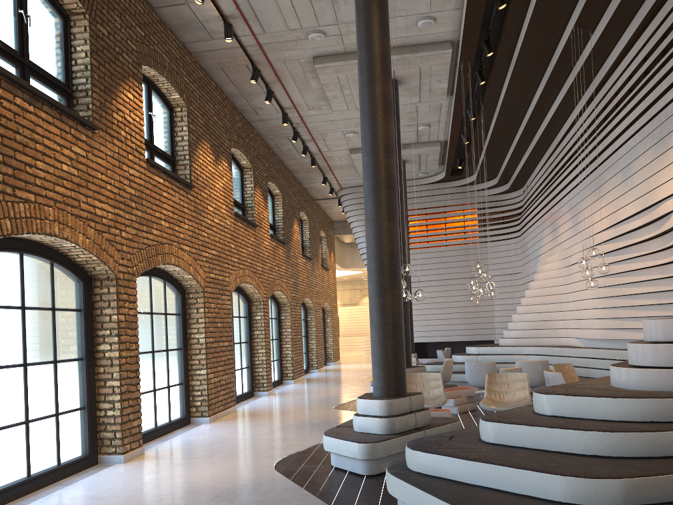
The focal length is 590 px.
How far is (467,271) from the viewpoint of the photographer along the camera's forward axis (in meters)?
18.5

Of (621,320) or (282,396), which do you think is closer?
(621,320)

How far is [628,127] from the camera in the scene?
866 cm

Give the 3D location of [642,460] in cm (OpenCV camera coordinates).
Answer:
(195, 132, 364)

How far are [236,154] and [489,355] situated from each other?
278 inches

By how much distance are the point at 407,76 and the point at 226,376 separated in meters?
6.38

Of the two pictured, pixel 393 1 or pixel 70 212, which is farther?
pixel 393 1

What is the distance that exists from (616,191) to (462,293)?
32.1 feet

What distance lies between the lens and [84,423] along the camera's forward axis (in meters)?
6.61

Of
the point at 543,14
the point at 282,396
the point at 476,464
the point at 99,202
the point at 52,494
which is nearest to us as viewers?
the point at 476,464

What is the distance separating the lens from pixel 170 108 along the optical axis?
9728 millimetres

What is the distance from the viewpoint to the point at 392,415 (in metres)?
6.01

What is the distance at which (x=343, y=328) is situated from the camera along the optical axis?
1504 inches

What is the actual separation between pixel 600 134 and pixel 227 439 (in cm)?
775

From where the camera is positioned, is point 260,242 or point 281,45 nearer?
point 281,45

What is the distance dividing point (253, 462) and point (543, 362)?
5898mm

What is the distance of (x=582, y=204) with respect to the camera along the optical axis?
35.7ft

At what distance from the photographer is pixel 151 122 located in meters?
8.93

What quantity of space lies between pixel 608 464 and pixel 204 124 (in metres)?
8.74

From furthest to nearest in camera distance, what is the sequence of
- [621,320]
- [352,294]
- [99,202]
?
[352,294] > [621,320] > [99,202]

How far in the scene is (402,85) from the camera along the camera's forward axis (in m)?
11.5

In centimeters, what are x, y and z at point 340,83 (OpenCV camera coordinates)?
(7, -310, 1128)

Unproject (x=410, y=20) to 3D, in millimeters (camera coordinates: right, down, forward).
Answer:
(1128, -3528, 9474)
